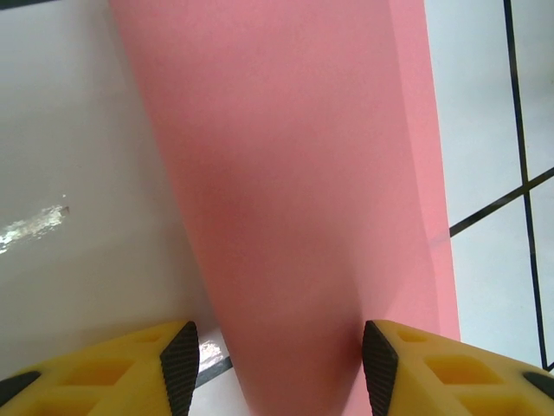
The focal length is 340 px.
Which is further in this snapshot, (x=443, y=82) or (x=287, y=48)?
(x=443, y=82)

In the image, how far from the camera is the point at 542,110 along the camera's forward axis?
13.7 cm

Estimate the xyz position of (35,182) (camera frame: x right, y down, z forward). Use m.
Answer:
(-0.052, -0.006, 0.073)

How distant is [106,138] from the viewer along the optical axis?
0.078 meters

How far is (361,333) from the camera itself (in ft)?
0.364

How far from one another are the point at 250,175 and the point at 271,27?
1.48 inches

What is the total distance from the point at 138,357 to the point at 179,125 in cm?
5.2

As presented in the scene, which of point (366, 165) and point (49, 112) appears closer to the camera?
point (49, 112)

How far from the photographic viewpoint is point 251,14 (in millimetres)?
83

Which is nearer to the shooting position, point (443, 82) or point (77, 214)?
point (77, 214)

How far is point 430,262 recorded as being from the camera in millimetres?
125

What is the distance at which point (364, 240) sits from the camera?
10.7 centimetres

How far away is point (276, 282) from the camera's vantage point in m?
0.095

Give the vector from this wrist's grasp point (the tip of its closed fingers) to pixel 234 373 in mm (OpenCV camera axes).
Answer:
(-14, 14, 7)

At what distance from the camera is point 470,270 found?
5.31 inches

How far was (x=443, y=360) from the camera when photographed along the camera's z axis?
69 mm

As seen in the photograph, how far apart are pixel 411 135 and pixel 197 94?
7.0 cm

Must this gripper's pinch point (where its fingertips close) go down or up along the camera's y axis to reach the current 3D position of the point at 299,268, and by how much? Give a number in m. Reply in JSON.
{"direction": "up", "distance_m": 0.018}

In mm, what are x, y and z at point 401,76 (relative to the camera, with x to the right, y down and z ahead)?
(40, -42, 107)

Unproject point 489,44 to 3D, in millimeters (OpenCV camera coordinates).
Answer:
(76, -58, 120)

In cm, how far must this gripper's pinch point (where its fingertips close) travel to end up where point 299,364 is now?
1.6

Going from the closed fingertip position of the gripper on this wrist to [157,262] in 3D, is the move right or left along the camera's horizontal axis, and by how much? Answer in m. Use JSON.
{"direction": "left", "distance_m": 0.031}

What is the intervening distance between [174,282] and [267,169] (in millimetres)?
38

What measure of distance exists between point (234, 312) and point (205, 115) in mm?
52

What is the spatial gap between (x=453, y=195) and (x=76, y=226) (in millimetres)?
120
